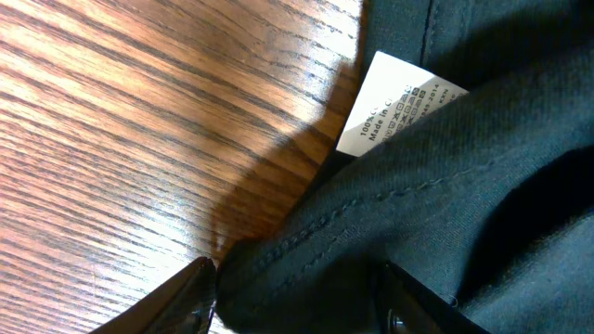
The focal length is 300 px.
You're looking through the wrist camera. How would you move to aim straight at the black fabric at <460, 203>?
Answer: Right: 52 millimetres, up: 21 millimetres
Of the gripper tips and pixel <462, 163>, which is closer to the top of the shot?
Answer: Pixel <462, 163>
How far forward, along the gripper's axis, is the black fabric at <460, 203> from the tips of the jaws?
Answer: 8 millimetres
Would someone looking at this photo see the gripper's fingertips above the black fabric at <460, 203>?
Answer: No
